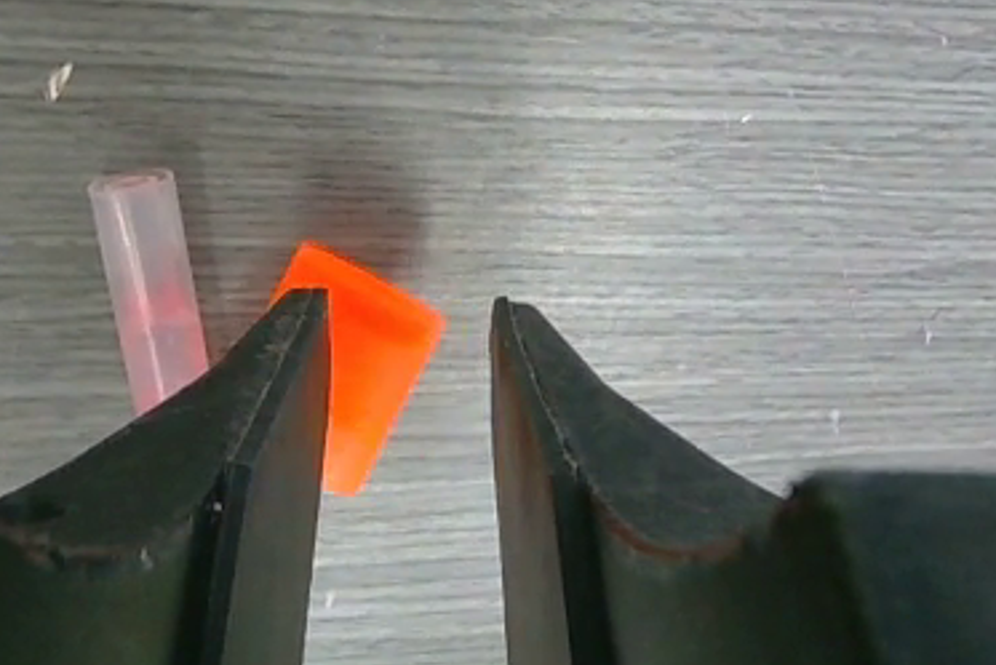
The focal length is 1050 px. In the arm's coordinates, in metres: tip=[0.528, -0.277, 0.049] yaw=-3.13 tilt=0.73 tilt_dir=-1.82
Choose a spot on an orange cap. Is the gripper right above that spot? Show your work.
Orange cap: pixel (385, 332)
Spot straight below the gripper: (394, 301)
Offset right in the image ≈ -0.001 m
Offset up in the image ≈ -0.005 m
Image right, in the arm's axes = (cos(yaw), sin(yaw)) = (cos(-3.13), sin(-3.13)) = (-1.000, -0.012)
Image up, in the arm's axes = (-sin(yaw), cos(yaw)) = (0.012, -1.000)
Move = offset right × image right + offset up × image up = -0.001 × (-1.000, -0.012) + (-0.005) × (0.012, -1.000) = (0.001, 0.005) m
Goal = tip + move = (0.528, -0.277) + (0.001, 0.005) = (0.529, -0.272) m
Length of the move = √(0.001² + 0.005²) = 0.005 m
Lined up (within 0.02 m)? 0.005 < 0.02, so yes
